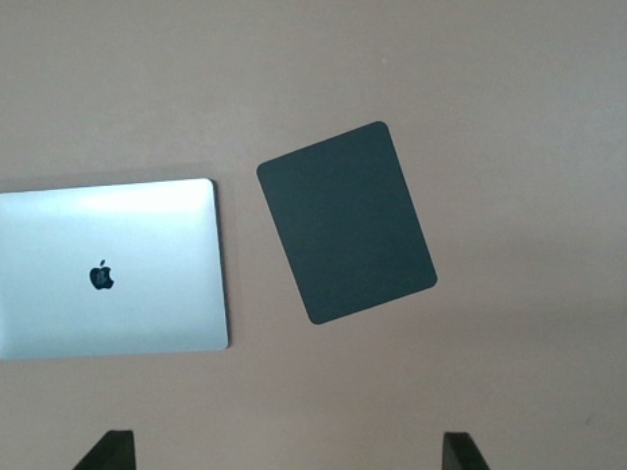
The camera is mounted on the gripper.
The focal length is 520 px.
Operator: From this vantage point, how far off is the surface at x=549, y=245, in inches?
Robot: 24.4 in.
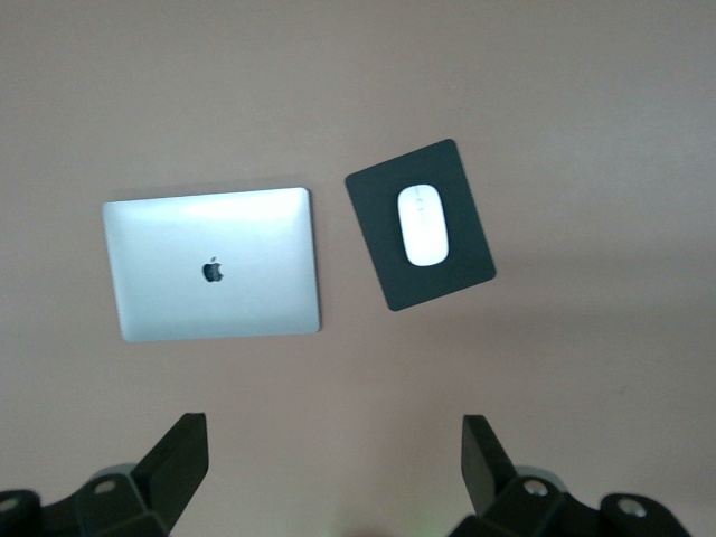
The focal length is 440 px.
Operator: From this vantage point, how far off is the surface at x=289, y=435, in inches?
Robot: 26.8 in.
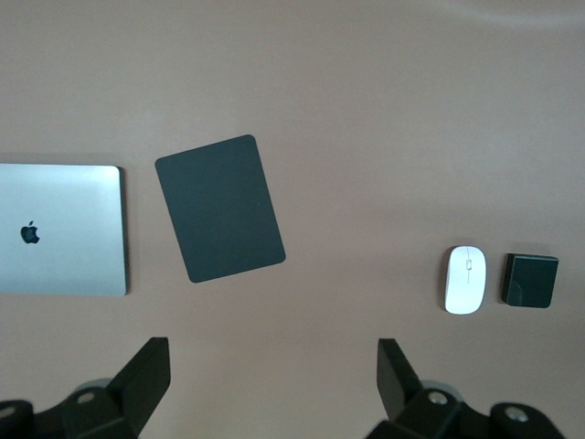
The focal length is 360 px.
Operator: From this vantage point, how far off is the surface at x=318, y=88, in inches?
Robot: 21.0 in.
